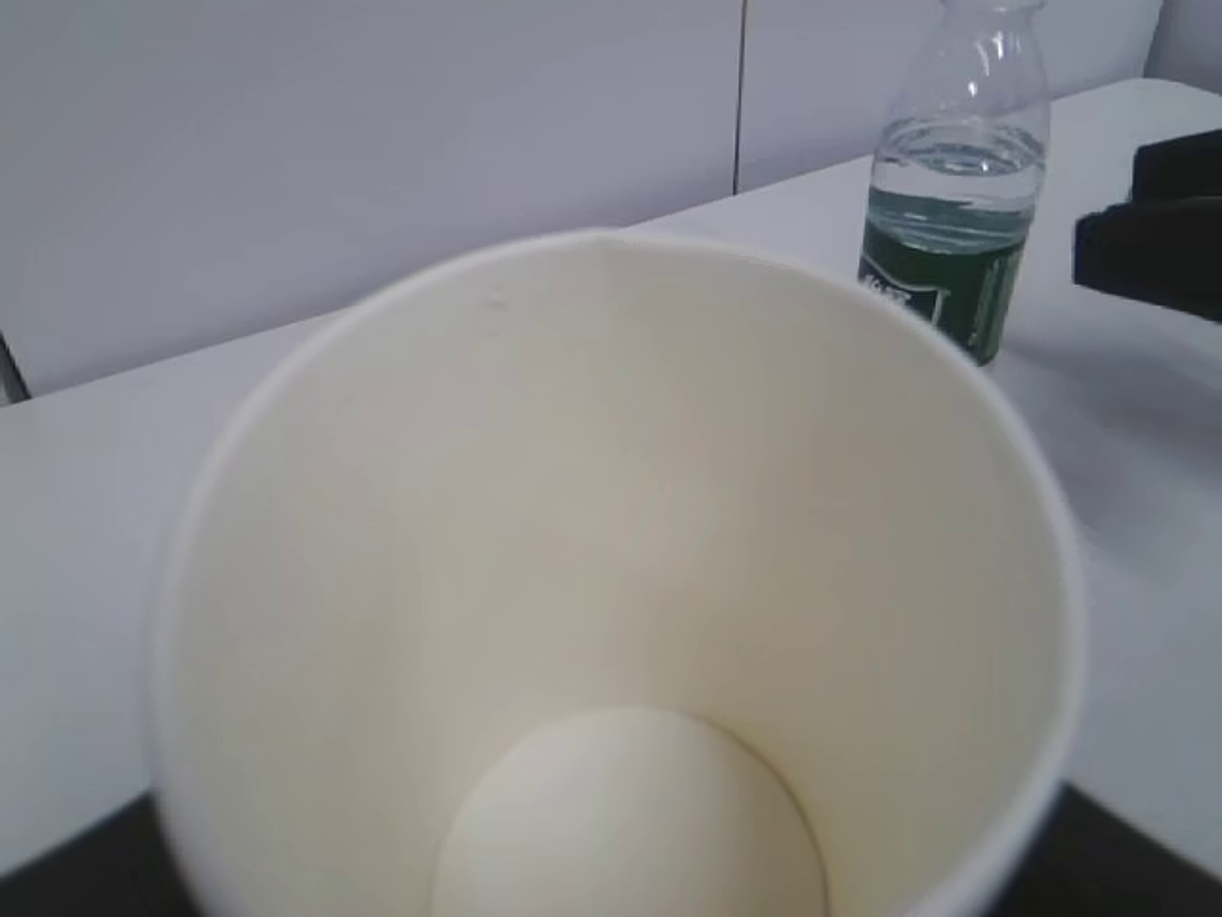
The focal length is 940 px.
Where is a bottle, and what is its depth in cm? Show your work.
Position in the image: (957, 176)
Endpoints: (879, 146), (1039, 189)
Apparent span = √((1039 - 879)² + (189 - 146)²) = 166 px
Actual span ≈ 5.5 cm
Distance from the camera = focal length × actual span / apparent span = 940 × 5.5 / 166 = 31.1 cm
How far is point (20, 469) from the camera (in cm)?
35.6
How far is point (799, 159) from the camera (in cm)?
57.4
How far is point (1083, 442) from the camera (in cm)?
35.8
